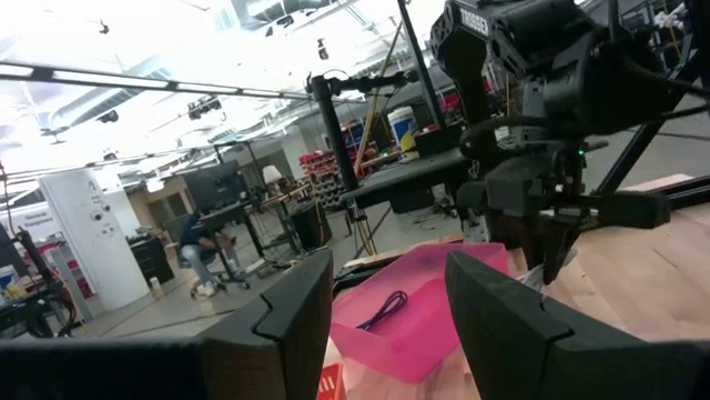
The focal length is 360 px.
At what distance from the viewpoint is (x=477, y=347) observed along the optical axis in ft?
0.277

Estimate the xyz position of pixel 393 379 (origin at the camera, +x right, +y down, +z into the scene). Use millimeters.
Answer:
(44, 223, 450)

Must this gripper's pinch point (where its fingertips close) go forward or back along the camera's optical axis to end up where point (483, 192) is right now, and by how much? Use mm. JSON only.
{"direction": "forward", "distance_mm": 280}

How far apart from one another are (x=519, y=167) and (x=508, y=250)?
15.66 inches

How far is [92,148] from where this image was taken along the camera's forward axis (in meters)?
4.652

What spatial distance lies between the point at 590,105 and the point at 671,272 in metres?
0.338

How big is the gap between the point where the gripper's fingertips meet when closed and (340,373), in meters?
0.361

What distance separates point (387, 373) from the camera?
461mm

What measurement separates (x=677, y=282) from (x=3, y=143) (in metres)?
5.832

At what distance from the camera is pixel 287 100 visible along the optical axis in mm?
5132

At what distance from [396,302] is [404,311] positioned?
37mm

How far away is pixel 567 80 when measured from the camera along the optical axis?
280 millimetres

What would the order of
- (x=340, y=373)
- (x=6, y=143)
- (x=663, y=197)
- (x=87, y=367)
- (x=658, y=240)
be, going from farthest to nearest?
(x=6, y=143)
(x=658, y=240)
(x=340, y=373)
(x=663, y=197)
(x=87, y=367)

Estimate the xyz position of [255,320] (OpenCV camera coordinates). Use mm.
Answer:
(-18, 21, 63)

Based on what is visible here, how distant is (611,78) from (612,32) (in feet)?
0.115

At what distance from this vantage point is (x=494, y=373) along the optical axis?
7.7 cm

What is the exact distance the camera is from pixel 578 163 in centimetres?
33.2

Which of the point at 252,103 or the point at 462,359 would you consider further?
the point at 252,103

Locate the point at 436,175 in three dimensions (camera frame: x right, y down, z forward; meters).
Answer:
(0.218, -0.076, 1.006)

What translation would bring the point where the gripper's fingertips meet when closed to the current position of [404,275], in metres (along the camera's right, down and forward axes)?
(0.077, 0.120, 0.578)

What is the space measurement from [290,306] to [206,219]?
161.67 inches

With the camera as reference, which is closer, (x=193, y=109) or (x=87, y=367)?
(x=87, y=367)

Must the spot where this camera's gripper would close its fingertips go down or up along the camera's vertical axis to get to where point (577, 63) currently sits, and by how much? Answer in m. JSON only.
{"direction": "up", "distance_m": 0.125}

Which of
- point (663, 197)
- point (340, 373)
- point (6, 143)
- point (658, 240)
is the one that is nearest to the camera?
point (663, 197)

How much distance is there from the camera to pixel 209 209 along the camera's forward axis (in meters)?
3.943

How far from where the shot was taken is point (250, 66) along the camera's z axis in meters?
4.813

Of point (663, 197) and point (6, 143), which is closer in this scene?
point (663, 197)
